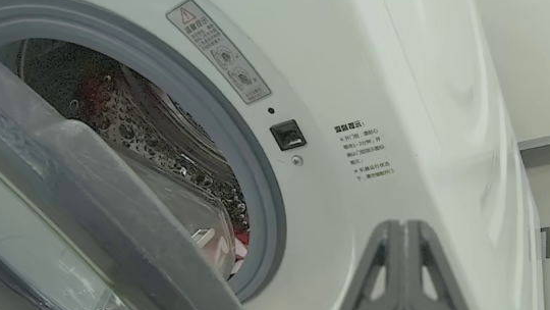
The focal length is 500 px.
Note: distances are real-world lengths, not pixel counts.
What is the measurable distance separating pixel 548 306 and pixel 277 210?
489 millimetres

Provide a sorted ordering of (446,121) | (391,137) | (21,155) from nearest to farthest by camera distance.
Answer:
(21,155) → (391,137) → (446,121)

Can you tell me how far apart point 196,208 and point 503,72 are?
60.4cm

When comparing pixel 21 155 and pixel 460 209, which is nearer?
pixel 21 155

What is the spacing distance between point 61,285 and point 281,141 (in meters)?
0.312

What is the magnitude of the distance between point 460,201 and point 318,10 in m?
0.189

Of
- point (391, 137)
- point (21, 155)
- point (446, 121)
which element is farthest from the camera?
point (446, 121)

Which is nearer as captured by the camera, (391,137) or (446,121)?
(391,137)

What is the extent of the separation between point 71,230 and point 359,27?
0.185 m

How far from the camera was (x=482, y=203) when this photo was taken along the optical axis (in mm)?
452

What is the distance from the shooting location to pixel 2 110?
0.225m

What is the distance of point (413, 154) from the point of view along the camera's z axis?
32.9 centimetres

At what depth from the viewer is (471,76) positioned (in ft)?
1.786

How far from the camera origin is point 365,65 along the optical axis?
31.0cm

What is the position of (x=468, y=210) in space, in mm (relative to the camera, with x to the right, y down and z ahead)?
(162, 44, 405)

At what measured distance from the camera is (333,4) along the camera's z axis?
0.300 m

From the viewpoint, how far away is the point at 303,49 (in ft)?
1.053

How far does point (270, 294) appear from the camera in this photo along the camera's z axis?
0.477 meters

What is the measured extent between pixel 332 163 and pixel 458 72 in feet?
0.677

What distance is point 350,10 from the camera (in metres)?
0.299

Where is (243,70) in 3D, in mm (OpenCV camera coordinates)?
(-19, -57, 366)

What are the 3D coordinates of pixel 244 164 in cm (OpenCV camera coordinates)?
(-2.2, 0.7, 40.7)
